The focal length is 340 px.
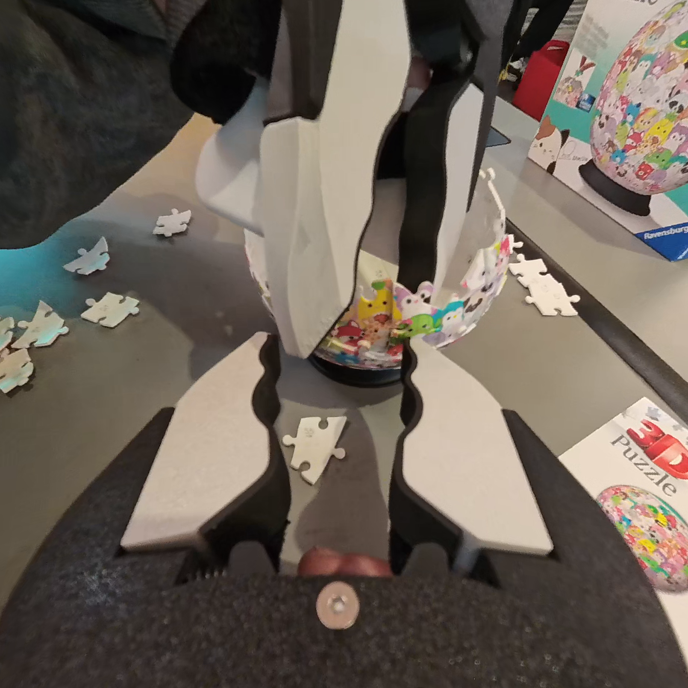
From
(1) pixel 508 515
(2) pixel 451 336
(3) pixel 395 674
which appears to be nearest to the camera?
(3) pixel 395 674

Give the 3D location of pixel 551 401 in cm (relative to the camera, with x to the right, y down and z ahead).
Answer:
(12.2, 3.5, 20.2)

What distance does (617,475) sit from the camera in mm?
175

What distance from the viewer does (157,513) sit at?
0.063m

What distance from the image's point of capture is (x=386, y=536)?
15.6 centimetres

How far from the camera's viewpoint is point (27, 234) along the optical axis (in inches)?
8.02

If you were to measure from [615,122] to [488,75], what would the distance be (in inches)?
10.30

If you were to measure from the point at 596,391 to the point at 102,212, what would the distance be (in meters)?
0.420

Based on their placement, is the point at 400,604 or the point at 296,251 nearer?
the point at 400,604

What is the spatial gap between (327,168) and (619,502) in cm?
20.2

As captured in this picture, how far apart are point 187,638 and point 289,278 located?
0.070 metres

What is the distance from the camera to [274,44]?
0.088 m

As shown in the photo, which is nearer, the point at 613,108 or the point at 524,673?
the point at 524,673

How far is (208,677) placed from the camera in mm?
40

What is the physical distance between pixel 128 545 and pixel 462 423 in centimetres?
7.4

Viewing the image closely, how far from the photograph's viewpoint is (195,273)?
27.3 centimetres

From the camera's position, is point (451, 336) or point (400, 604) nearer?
point (400, 604)

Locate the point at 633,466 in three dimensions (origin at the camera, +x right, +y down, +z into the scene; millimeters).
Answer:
(152, 65, 177)

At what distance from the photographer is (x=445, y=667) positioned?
4.1 cm

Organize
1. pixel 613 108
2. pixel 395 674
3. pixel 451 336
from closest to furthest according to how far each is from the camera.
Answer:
pixel 395 674 < pixel 451 336 < pixel 613 108

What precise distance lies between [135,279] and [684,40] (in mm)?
423

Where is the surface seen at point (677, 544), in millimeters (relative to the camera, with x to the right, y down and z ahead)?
(154, 93, 154)

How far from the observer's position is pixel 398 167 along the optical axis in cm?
14.0
